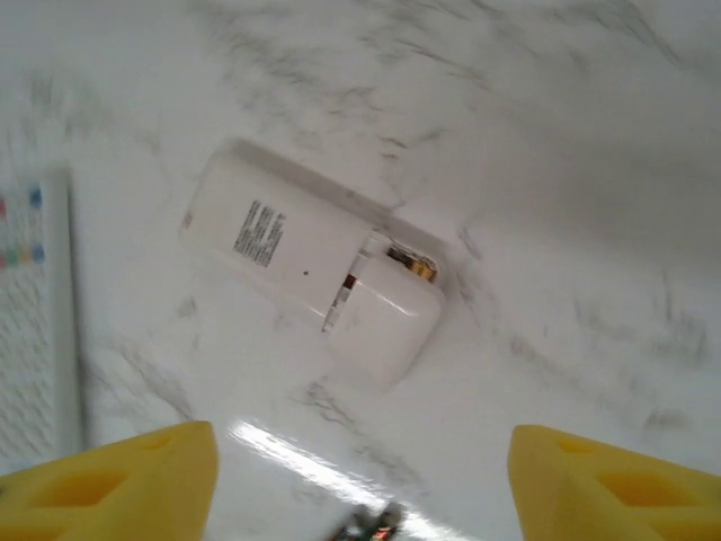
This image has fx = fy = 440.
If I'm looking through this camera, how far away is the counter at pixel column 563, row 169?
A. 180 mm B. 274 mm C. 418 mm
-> A. 180 mm
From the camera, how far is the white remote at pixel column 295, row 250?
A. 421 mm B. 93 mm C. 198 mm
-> C. 198 mm
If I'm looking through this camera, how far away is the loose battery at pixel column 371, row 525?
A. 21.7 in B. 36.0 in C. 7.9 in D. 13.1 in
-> C. 7.9 in
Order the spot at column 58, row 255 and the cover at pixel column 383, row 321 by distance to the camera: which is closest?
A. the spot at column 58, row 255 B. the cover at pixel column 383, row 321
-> B. the cover at pixel column 383, row 321
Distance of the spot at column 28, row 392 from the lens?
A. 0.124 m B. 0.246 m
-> B. 0.246 m
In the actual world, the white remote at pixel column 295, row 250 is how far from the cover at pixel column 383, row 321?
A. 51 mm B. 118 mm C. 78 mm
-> A. 51 mm
